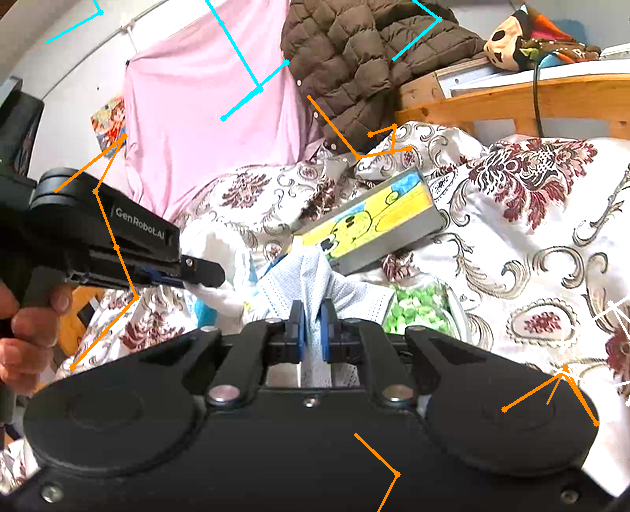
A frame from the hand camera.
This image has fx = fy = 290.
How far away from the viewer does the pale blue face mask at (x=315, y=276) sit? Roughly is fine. 15 centimeters
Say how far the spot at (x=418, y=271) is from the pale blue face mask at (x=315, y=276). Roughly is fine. 29 centimeters
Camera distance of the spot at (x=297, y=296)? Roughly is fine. 14 centimeters
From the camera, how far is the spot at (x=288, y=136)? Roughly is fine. 122 centimeters
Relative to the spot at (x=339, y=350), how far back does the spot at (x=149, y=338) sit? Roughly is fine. 47 centimeters
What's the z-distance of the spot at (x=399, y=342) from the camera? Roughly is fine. 9 centimeters
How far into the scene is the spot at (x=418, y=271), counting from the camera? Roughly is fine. 40 centimeters
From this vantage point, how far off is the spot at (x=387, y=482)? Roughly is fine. 3 centimeters
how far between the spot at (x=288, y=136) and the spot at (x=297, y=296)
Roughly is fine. 119 centimeters
